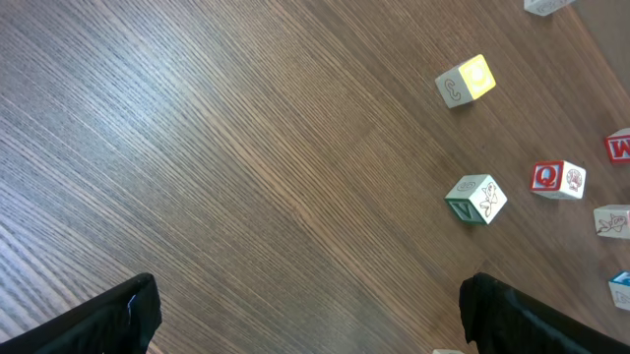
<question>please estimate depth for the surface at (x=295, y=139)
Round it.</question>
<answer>24 centimeters</answer>
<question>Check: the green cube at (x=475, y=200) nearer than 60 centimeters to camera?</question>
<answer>Yep</answer>
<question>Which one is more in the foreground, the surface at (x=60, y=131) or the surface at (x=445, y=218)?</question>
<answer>The surface at (x=60, y=131)</answer>
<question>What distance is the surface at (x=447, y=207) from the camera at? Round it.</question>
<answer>28 centimeters</answer>
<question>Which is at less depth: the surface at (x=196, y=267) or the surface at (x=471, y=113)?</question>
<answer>The surface at (x=196, y=267)</answer>
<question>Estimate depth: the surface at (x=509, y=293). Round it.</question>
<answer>8 centimeters</answer>
